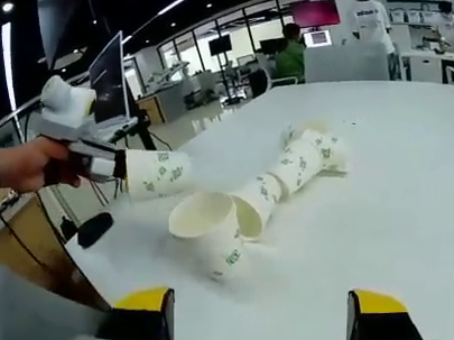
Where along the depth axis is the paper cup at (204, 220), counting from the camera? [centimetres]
Roughly 25.4 centimetres
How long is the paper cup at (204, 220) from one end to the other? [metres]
Roughly 0.096 metres
